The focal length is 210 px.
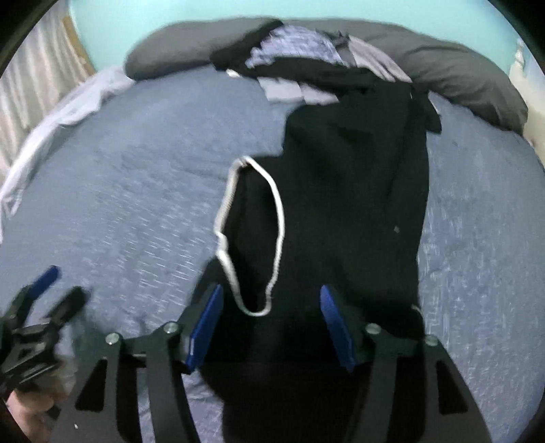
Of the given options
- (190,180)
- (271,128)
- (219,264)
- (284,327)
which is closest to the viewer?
(284,327)

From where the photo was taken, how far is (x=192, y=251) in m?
0.214

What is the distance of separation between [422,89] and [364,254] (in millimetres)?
563

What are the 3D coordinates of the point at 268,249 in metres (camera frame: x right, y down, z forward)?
(-0.003, 0.015, 0.190)

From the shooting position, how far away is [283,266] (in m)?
0.174

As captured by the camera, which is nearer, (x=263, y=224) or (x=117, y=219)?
(x=263, y=224)

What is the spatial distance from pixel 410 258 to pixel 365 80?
1.367 feet

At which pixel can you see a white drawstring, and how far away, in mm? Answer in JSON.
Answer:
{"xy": [252, 239], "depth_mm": 198}

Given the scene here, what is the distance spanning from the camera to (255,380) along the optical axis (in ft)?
0.416

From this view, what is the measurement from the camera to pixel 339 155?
0.199 m

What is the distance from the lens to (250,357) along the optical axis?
0.456 feet

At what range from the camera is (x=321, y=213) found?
0.609ft

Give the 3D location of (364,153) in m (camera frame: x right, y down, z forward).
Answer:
(0.103, -0.089, 0.203)

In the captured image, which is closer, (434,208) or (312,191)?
(312,191)

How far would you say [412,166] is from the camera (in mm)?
216

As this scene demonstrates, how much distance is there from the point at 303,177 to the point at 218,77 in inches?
22.01

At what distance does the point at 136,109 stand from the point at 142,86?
32.0 cm

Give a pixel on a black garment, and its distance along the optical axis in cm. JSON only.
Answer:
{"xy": [344, 191], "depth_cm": 18.9}

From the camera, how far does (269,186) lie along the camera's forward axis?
0.686ft
